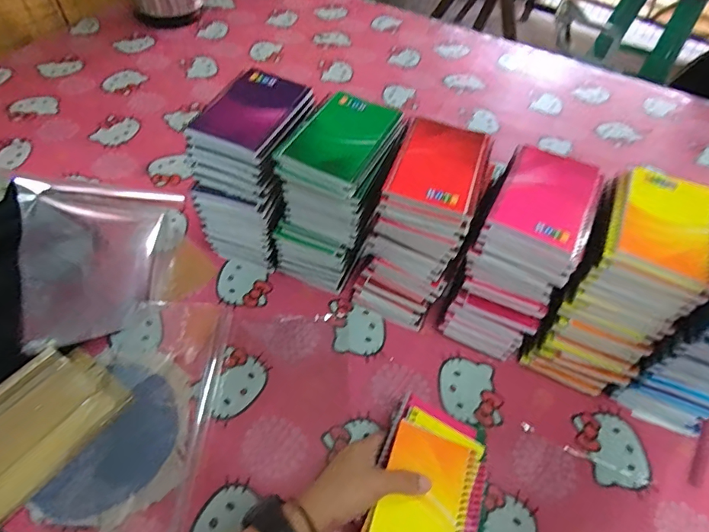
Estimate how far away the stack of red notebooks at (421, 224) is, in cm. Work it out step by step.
Edge pixels: (460, 128), (381, 316)
Actual size ≈ 24.4 cm
Size in the image = √((460 − 381)² + (316 − 128)²) = 204 px
Focal length ≈ 440 px
Depth = focal length × actual size / size in the image = 440 × 24.4 / 204 = 52.6 cm
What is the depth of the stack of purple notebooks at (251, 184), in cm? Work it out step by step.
Edge pixels: (262, 70), (218, 254)
Actual size ≈ 24.0 cm
Size in the image = √((262 − 218)² + (254 − 70)²) = 189 px
Depth = focal length × actual size / size in the image = 440 × 24.0 / 189 = 55.9 cm
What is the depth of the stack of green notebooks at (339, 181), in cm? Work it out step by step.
Edge pixels: (356, 97), (289, 275)
Actual size ≈ 23.6 cm
Size in the image = √((356 − 289)² + (275 − 97)²) = 190 px
Depth = focal length × actual size / size in the image = 440 × 23.6 / 190 = 54.7 cm
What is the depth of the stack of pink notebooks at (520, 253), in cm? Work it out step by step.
Edge pixels: (570, 157), (478, 351)
Actual size ≈ 24.7 cm
Size in the image = √((570 − 478)² + (351 − 157)²) = 215 px
Depth = focal length × actual size / size in the image = 440 × 24.7 / 215 = 50.5 cm
